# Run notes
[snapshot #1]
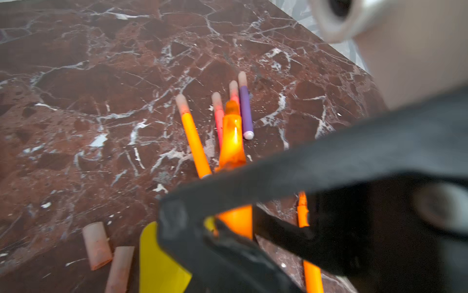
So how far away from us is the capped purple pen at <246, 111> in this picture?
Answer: 10.2 inches.
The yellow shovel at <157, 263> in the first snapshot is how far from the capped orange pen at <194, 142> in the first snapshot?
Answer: Best guess: 5.0 inches.
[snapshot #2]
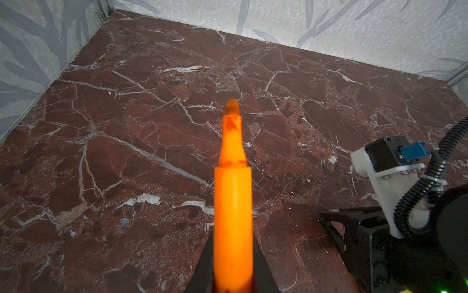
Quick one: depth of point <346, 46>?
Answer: Estimated at 21.7 inches.
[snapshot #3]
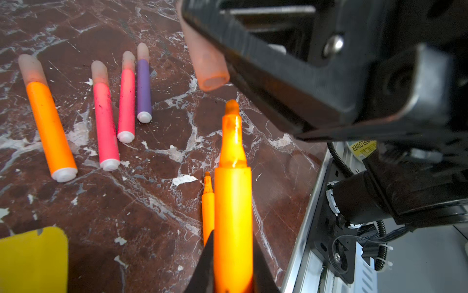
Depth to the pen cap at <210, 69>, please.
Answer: Looks like 3.0 inches.
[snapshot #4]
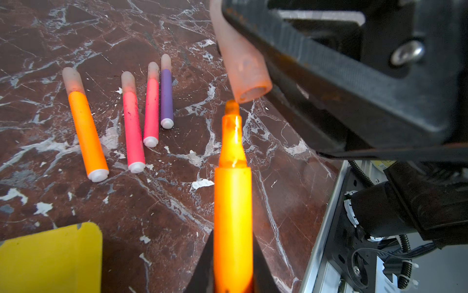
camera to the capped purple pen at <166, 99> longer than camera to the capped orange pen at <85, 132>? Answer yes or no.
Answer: yes
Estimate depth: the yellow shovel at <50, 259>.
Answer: Close to 4.3 inches.
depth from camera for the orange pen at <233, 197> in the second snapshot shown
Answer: 2.4 inches from the camera.
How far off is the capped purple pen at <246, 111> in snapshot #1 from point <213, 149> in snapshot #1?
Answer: The distance is about 3.1 inches.
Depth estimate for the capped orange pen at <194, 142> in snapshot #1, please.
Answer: It's about 8.6 inches away.
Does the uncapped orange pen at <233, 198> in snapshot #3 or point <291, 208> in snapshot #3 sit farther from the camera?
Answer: My answer is point <291, 208> in snapshot #3.
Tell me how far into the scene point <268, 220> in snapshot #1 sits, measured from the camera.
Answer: 3.5 inches, roughly.
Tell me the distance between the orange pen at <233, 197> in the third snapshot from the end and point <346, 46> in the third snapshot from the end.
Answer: Approximately 27.6 inches.
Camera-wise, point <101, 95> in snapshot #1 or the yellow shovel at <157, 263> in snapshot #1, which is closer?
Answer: The yellow shovel at <157, 263> in snapshot #1 is nearer the lens.
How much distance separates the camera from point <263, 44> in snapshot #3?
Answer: The camera is 2.6 inches from point <263, 44> in snapshot #3.
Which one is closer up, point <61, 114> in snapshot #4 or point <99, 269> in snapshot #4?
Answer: Point <99, 269> in snapshot #4 is the nearer one.
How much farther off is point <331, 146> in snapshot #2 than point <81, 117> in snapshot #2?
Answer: It's 2.6 inches deeper.
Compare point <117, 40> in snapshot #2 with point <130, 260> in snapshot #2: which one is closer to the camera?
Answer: Point <130, 260> in snapshot #2, by the look of it.
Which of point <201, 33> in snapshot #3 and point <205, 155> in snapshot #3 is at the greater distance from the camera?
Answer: Point <205, 155> in snapshot #3 lies farther out.
